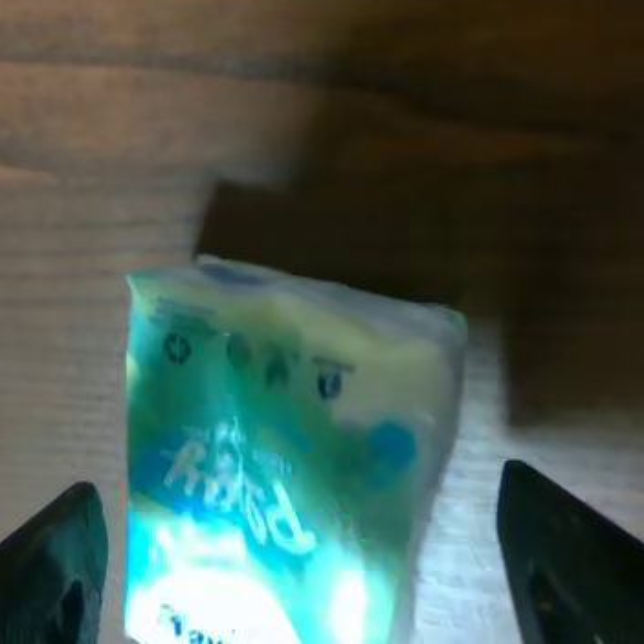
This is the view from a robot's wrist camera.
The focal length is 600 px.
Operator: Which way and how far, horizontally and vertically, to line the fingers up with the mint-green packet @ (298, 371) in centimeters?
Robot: 0.2 to the right and 2.9 up
